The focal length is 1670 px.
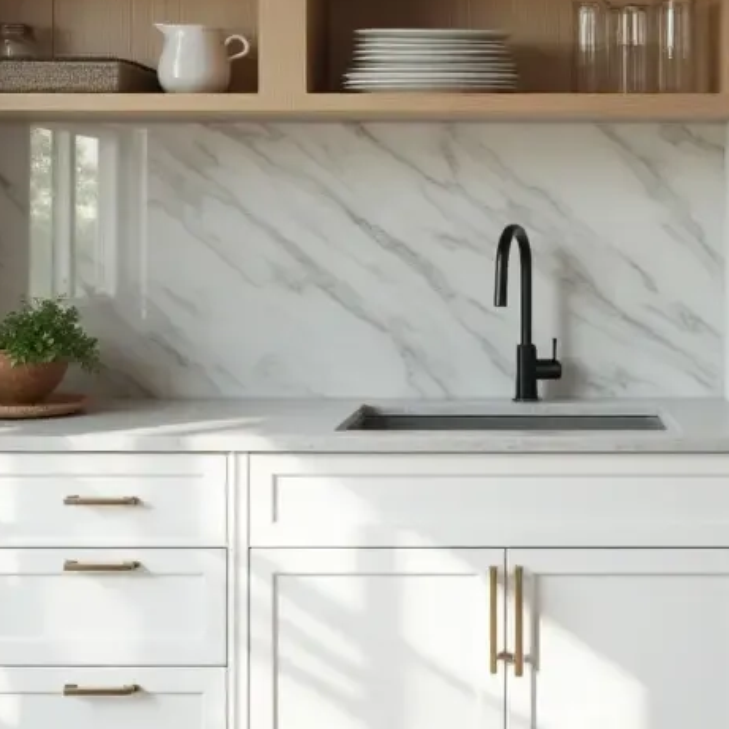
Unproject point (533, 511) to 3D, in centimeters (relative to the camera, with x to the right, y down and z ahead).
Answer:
(29, 25, 287)

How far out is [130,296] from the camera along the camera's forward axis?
11.5ft

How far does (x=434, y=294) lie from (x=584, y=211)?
357mm

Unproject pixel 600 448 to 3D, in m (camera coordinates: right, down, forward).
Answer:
(0.40, 0.14, 2.82)

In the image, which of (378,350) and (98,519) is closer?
(98,519)

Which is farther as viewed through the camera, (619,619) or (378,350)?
(378,350)

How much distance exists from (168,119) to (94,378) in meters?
0.56

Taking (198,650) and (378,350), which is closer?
(198,650)

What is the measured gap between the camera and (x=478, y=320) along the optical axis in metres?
3.47

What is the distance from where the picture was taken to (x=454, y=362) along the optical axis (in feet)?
11.4

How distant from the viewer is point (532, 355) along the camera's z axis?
3330 mm

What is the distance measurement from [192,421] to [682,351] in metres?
1.03

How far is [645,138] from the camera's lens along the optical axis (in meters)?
3.40

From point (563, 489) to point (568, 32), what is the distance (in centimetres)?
103

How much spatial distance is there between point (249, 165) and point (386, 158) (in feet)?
0.94

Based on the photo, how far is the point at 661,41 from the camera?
124 inches

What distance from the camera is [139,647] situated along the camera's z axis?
2.95 meters

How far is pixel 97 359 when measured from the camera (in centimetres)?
343

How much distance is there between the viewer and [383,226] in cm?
346

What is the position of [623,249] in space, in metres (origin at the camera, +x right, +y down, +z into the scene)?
(0.54, -0.24, 3.42)

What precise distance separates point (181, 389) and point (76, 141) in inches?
22.0
